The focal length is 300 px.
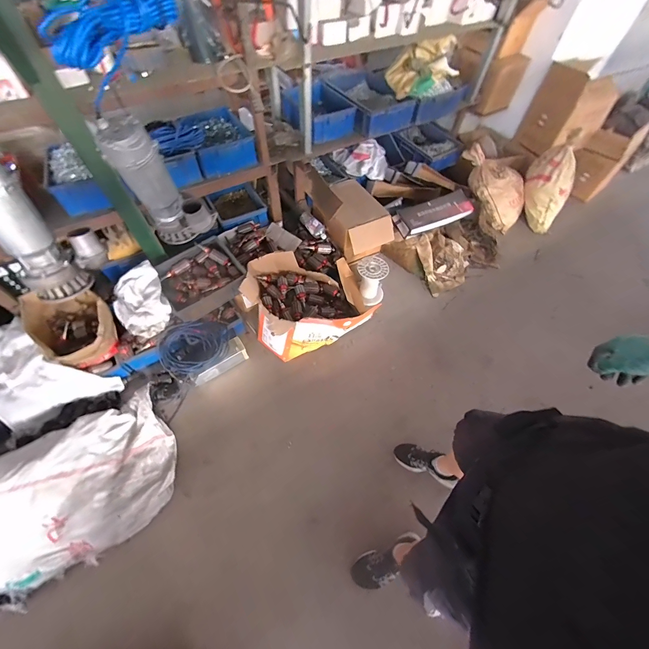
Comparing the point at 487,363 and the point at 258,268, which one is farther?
the point at 487,363

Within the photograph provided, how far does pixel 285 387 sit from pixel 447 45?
7.020ft

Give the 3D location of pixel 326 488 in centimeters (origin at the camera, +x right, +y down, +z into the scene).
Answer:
(0.9, 71.3, 128.8)

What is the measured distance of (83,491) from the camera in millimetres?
1181

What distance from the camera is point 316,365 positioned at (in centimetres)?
160.4

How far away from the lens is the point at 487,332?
2018 mm

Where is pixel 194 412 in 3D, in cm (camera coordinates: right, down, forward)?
(-62.2, 42.2, 141.5)

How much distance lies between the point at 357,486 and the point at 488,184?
7.357 ft

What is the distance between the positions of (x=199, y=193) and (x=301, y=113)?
67.7 cm

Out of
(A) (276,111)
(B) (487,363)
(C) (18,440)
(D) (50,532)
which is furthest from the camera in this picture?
(B) (487,363)

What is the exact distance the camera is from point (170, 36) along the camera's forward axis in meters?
1.339

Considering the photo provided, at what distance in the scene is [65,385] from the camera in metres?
1.406

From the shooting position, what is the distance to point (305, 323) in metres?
1.514

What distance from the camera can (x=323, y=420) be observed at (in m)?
1.440

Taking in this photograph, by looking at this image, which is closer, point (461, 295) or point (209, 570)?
point (209, 570)

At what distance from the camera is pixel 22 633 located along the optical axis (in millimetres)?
1092

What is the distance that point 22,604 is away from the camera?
3.541 feet

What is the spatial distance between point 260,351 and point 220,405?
0.363 meters

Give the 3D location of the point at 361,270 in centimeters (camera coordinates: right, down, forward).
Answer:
(21.3, -31.2, 171.0)

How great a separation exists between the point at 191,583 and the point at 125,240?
158.9 cm

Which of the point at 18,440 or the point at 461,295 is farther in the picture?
the point at 461,295

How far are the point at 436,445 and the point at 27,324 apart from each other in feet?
6.240

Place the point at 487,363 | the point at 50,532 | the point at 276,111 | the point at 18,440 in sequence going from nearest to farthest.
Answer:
1. the point at 50,532
2. the point at 18,440
3. the point at 276,111
4. the point at 487,363
